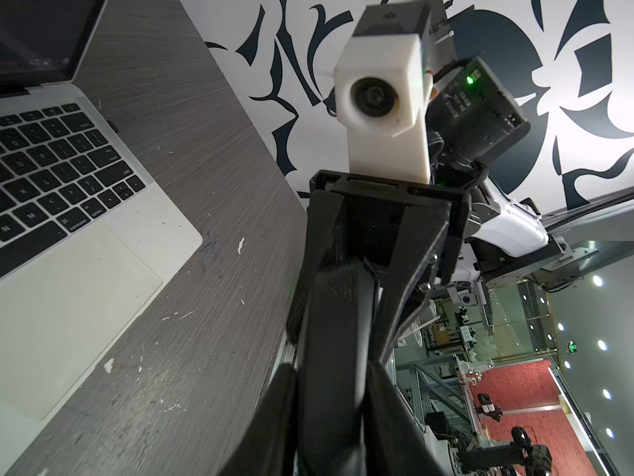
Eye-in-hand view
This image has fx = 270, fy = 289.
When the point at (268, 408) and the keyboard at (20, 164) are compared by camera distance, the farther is the keyboard at (20, 164).
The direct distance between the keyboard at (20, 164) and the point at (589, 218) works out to 40.5 inches.
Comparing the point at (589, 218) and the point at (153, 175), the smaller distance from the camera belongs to the point at (153, 175).
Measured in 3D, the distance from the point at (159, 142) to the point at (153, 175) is 2.2 inches.
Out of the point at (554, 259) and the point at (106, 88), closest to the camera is the point at (106, 88).
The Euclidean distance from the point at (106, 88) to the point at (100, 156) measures 4.0 inches.
